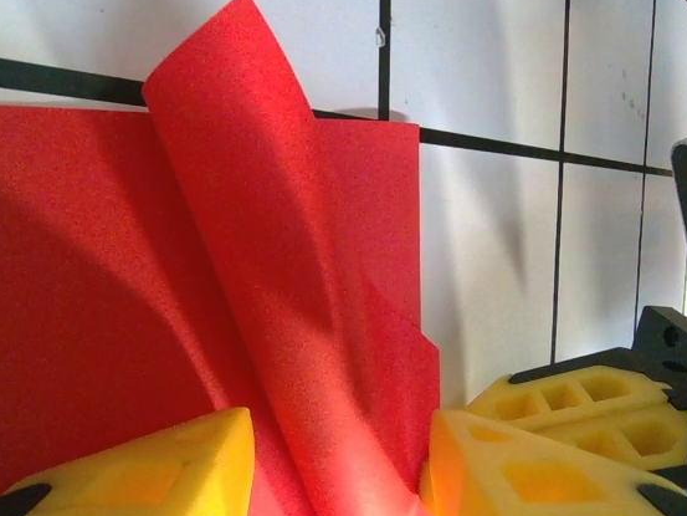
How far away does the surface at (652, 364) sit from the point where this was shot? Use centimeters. 13.8 centimeters
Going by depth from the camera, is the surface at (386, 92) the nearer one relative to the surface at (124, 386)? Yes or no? no
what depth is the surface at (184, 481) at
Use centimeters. 6.6 centimeters
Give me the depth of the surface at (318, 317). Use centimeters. 9.3 centimeters
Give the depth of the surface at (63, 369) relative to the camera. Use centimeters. 7.4 centimeters
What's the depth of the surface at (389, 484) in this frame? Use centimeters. 11.6 centimeters
